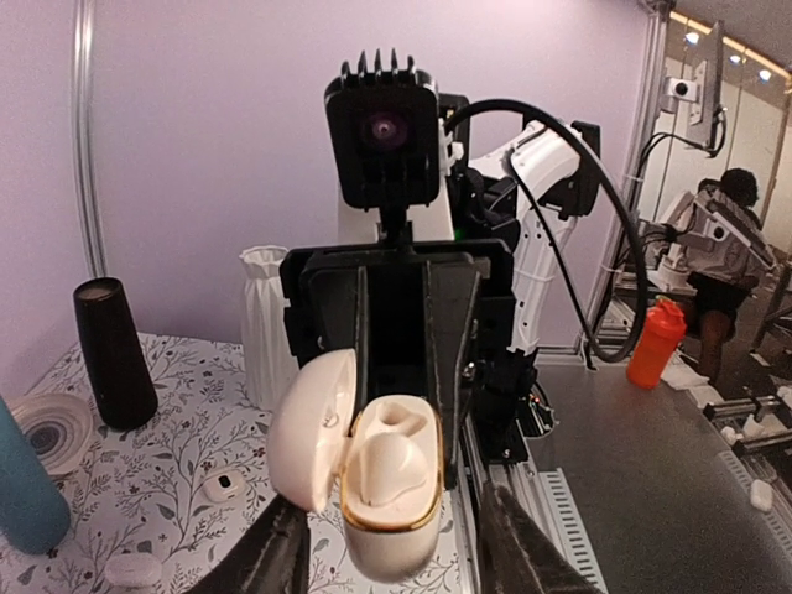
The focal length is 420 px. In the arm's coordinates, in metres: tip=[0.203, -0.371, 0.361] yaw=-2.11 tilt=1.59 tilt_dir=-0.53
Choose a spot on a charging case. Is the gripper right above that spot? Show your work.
Charging case: pixel (384, 457)
Where the gripper would land: (393, 504)
Offset right in the picture ~ -0.003 m
Offset up in the picture ~ -0.004 m
Picture right, in the arm's axes = (cos(yaw), sin(yaw)) = (cos(-2.11), sin(-2.11)) = (-0.513, -0.858)
Picture up, in the arm's axes = (-sin(yaw), cos(yaw)) = (0.858, -0.513)
Move = offset right * picture right + offset up * picture up = -0.003 * (-0.513, -0.858) + (-0.004) * (0.858, -0.513) = (-0.002, 0.005) m
Goal = tip + move = (0.203, -0.371) + (-0.002, 0.005) = (0.201, -0.366) m
Distance to move = sqrt((-0.002)**2 + 0.005**2) = 0.005 m
Lined up (within 0.02 m)? 0.005 < 0.02, so yes
